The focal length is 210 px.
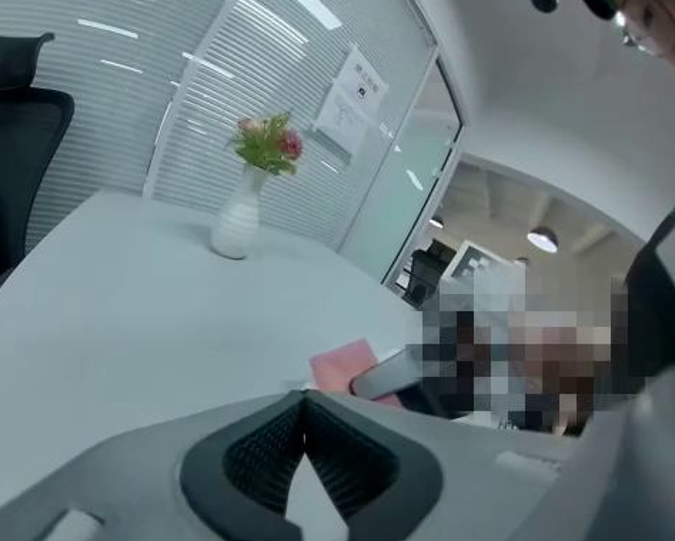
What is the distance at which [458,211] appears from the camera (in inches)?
147.85

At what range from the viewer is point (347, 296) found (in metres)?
0.589

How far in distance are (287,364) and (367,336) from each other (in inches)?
8.48

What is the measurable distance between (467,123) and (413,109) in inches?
47.66

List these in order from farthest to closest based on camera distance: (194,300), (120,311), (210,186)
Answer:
(210,186) → (194,300) → (120,311)

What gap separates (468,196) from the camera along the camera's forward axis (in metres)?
3.652

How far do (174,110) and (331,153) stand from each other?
2.493 feet

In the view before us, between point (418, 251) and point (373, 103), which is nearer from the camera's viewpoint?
point (373, 103)

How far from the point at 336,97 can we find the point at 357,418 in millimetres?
1223

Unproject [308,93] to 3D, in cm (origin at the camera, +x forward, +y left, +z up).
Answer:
(82.1, 10.5, 80.1)

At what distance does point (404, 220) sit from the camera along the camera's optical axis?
6.998ft

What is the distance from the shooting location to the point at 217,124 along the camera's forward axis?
64.4 centimetres

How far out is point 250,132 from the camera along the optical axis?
1.139ft

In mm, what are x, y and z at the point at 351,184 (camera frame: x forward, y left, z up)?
(1291, -94, 526)

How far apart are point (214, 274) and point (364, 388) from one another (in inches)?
12.51

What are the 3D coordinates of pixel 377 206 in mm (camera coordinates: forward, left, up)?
(1699, -322, 512)

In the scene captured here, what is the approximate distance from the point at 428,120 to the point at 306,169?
4.838 feet

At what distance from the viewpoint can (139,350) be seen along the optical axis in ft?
0.482

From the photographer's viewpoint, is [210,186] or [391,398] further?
[210,186]

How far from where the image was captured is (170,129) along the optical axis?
1.733 feet

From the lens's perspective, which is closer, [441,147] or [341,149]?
[341,149]

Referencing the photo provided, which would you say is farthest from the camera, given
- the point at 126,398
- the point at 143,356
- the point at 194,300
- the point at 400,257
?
the point at 400,257

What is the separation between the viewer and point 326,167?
1.097 m
